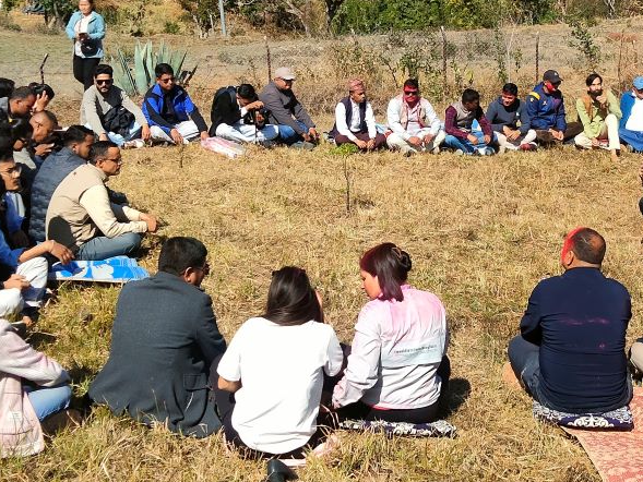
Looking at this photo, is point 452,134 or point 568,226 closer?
point 568,226

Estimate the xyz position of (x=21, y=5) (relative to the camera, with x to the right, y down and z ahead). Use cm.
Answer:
(-996, -792, 3127)

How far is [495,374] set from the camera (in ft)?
18.6

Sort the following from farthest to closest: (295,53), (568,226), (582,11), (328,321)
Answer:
1. (582,11)
2. (295,53)
3. (568,226)
4. (328,321)

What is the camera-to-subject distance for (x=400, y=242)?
7920 millimetres

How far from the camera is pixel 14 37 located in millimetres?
21544

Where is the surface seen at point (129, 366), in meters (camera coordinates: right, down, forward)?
(-0.95, 0.61, 4.90)

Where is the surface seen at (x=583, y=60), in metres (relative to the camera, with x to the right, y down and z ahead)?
(5.09, -3.49, 17.04)

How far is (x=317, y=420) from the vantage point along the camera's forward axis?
4.89 meters

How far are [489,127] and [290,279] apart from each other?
688cm

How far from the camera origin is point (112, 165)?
7258 mm

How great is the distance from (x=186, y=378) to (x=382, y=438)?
1.05 m

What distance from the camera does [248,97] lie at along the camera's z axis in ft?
35.6

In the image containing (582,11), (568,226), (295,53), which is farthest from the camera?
(582,11)

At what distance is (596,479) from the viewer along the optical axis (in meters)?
4.57

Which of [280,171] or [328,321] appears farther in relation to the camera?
[280,171]

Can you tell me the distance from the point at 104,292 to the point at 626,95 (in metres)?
6.71

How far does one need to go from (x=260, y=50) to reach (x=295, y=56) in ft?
5.07

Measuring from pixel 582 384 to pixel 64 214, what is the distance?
158 inches

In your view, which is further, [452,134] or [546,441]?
[452,134]

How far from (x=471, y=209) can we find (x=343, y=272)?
2003mm

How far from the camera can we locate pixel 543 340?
490cm

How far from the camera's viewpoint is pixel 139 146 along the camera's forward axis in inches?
428
